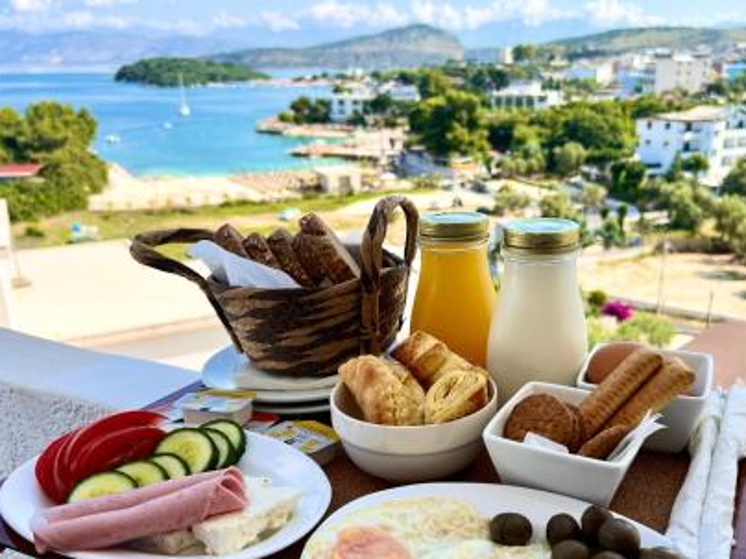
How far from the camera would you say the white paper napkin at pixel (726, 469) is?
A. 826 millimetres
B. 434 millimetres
A
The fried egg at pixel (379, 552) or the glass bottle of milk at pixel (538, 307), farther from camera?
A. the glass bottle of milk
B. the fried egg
A
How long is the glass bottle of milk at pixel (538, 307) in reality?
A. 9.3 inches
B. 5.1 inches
B
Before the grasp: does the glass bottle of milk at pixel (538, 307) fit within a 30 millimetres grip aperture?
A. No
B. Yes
A
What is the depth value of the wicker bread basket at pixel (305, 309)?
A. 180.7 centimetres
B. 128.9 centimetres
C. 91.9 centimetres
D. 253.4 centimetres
C
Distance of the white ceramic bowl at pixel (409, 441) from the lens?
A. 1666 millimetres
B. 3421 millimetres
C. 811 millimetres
C
